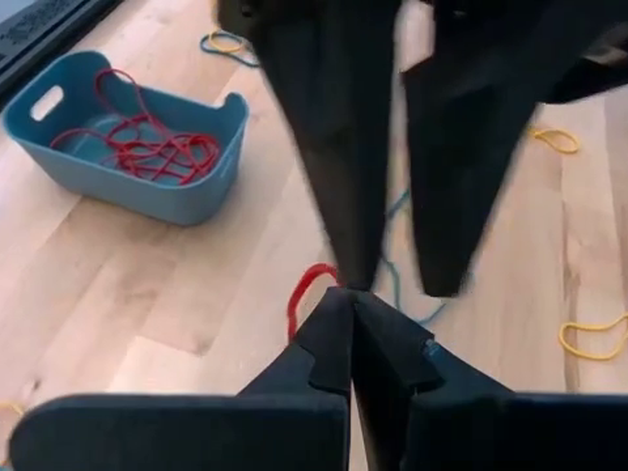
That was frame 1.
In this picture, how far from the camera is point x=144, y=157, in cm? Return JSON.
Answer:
{"estimate_cm": 34.4}
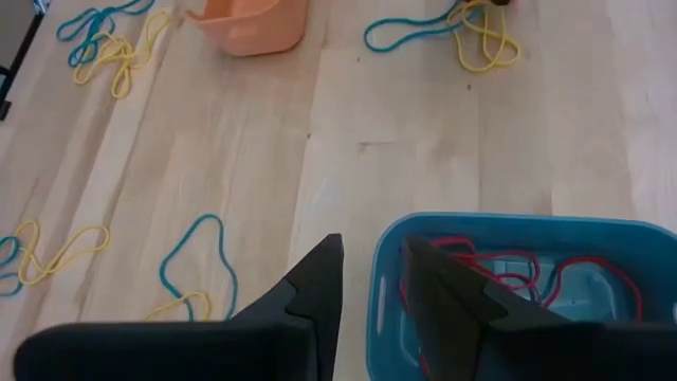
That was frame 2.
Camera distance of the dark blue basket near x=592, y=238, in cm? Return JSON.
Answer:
{"estimate_cm": 18.7}
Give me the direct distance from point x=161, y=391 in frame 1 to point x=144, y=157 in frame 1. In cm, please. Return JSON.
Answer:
{"estimate_cm": 18.8}
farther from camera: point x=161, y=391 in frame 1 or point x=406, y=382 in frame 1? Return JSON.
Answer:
{"estimate": "point x=161, y=391 in frame 1"}
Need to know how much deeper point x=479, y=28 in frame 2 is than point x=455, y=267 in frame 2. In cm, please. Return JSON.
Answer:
{"estimate_cm": 21.1}
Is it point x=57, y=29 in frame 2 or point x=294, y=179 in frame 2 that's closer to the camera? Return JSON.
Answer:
{"estimate": "point x=294, y=179 in frame 2"}
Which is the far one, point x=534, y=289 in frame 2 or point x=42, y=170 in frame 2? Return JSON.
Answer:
{"estimate": "point x=42, y=170 in frame 2"}
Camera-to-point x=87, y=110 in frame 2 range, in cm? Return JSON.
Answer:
{"estimate_cm": 38.4}
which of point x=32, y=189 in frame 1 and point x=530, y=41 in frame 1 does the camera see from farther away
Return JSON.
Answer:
{"estimate": "point x=32, y=189 in frame 1"}
